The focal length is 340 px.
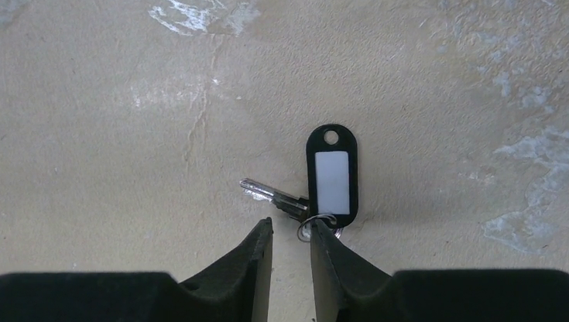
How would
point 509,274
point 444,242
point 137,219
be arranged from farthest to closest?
point 137,219
point 444,242
point 509,274

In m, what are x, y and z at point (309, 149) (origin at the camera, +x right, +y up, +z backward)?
(0.011, 0.005, -0.152)

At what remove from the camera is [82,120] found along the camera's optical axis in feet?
0.526

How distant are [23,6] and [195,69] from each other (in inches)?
3.10

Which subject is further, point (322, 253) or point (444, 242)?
point (444, 242)

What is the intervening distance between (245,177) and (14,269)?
15.1cm

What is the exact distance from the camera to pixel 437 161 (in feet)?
0.465

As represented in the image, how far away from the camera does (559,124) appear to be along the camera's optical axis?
130mm

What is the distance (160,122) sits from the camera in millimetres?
155

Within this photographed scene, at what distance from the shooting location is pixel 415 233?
0.503 feet

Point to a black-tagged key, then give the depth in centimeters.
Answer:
(325, 179), 14.8 centimeters

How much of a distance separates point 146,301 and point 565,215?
6.84 inches

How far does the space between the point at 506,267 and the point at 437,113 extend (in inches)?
3.25

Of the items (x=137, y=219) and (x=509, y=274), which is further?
(x=137, y=219)

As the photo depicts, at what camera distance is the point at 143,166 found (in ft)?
0.535

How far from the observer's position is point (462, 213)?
147 millimetres

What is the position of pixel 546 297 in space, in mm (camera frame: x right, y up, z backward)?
(26, -13, -32)

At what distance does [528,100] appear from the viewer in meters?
0.129
